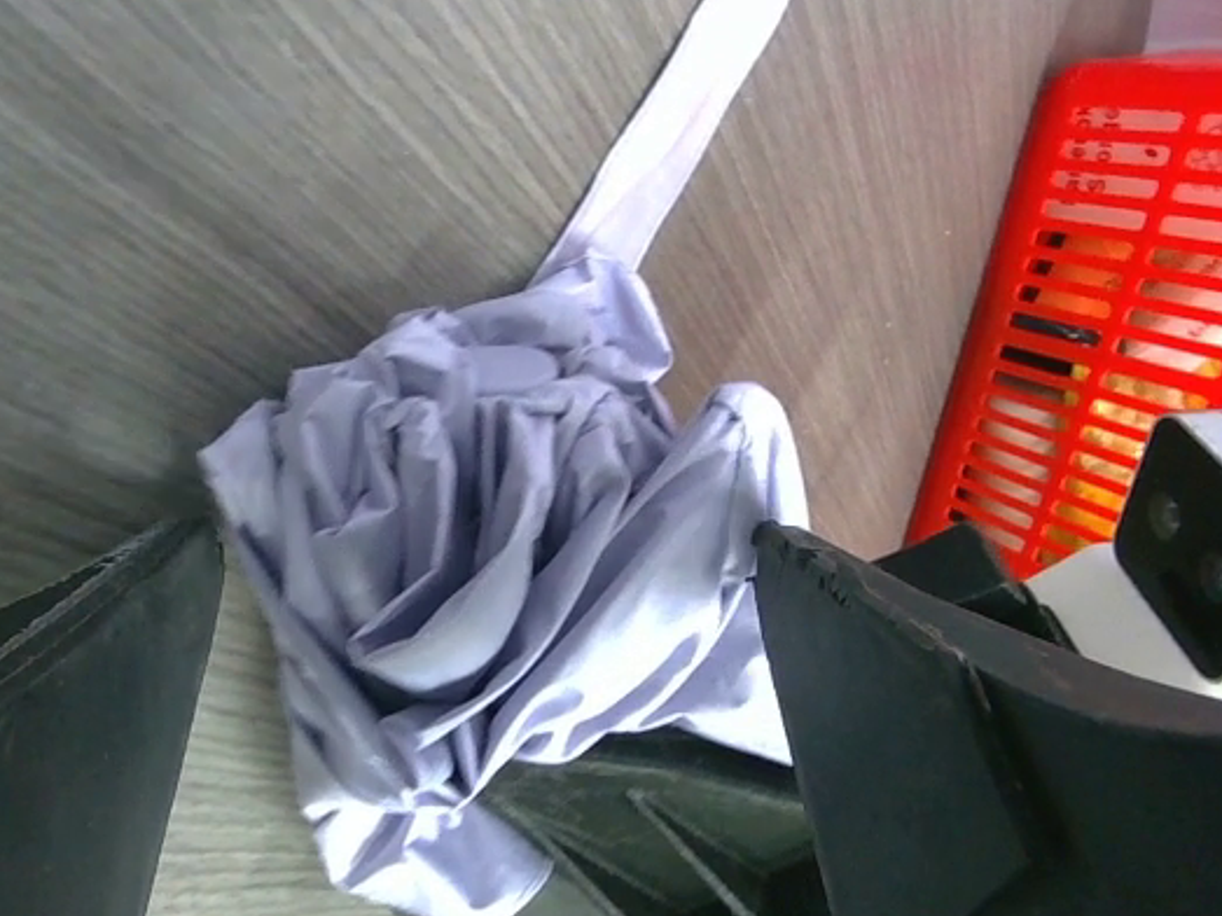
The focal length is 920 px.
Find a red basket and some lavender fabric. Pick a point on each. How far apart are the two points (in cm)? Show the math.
Red basket: at (1108, 316), depth ≈ 43.5 cm
Lavender fabric: at (496, 559), depth ≈ 14.1 cm
Offset in the image plane ≈ 30.0 cm
Depth offset = 43.5 − 14.1 = 29.4 cm
Distance = √(offset in the image plane² + depth offset²) = √(30.0² + 29.4²) = 42.0 cm
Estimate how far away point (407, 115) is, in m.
0.156
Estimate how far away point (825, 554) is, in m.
0.126
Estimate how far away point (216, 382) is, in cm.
14.6
